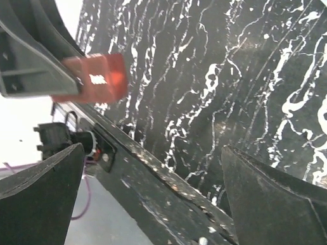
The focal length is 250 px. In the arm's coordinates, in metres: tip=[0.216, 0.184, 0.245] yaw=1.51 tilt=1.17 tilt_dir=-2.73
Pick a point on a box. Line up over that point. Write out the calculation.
Box: pixel (98, 76)
Spot straight below the gripper: (291, 145)
Offset right in the picture ≈ -0.064 m
Offset up in the picture ≈ 0.057 m
Picture right, in the arm's axes = (cos(yaw), sin(yaw)) = (cos(1.51), sin(1.51)) = (0.061, 0.998)
Picture up, in the arm's axes = (-sin(yaw), cos(yaw)) = (-0.998, 0.061)
Move = offset right * picture right + offset up * picture up = -0.064 * (0.061, 0.998) + 0.057 * (-0.998, 0.061) = (-0.061, -0.060) m
Target = tip + move = (0.216, 0.184) + (-0.061, -0.060) = (0.155, 0.124) m
Distance to move = sqrt((-0.061)^2 + (-0.060)^2) = 0.086 m
Lined up before the move (within 0.02 m)? 0.086 >= 0.02, so no
